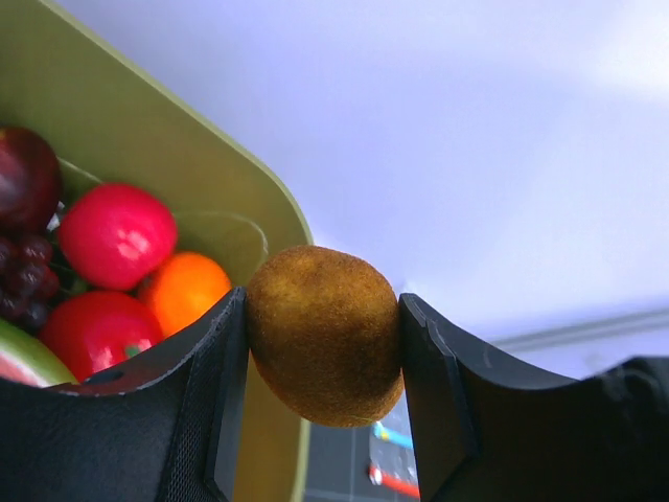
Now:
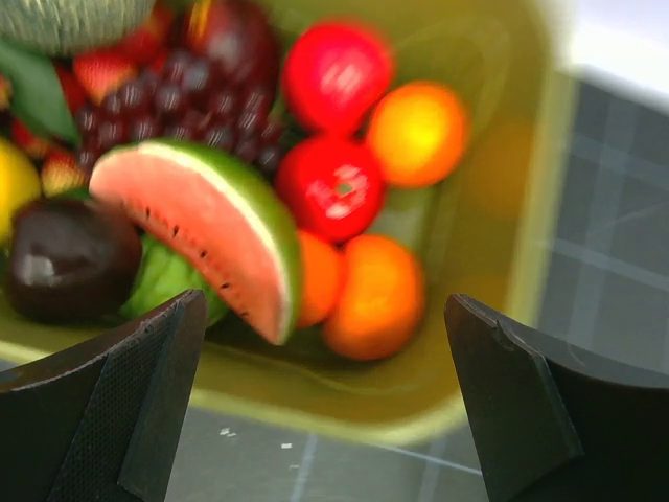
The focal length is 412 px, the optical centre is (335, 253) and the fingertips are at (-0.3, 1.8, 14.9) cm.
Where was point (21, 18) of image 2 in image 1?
out of view
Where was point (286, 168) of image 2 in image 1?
[60, 325]
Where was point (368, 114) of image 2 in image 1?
[151, 277]
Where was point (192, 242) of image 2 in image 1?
out of view
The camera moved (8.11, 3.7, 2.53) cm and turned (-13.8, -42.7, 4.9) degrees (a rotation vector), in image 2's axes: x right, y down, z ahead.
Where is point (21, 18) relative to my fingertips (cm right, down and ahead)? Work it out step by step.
In image 1: out of view, so can't triangulate
Estimated depth ≈ 19.8 cm
Right of the camera ≈ -15.3 cm
Down from the camera ≈ -11.4 cm
From the fingertips = (right, down, depth) - fingertips = (-15.3, -11.4, 19.8) - (-0.3, 1.8, 14.9) = (-15.0, -13.2, 4.9) cm
Would the fingertips close on that exact spot? no
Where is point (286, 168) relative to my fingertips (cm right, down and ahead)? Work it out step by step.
In image 1: (60, 325)
Lens distortion: small
Without the rotation = (60, 325) rotated by (13.8, 42.7, -4.9) degrees = (404, 224)
Parallax in x = 404 - 286 = 118 px
Pixels from centre = 404 - 335 = 69 px
Depth = (focal length × move right - pixels from centre × move ahead) / parallax = (412 × 8.11 - 69 × 2.53) / 118 = (3341.32 - 174.57) / 118 = 3166.75 / 118 = 26.8 cm
Right of the camera = (x - centre x) × depth / focal length = (286 - 335) × 26.8 / 412 = -3.2 cm
Down from the camera = (y - centre y) × depth / focal length = (168 - 253) × 26.8 / 412 = -5.5 cm
From the fingertips = (right, down, depth) - fingertips = (-3.2, -5.5, 26.8) - (-0.3, 1.8, 14.9) = (-2.9, -7.3, 11.9) cm
Would the fingertips close on that exact spot? no
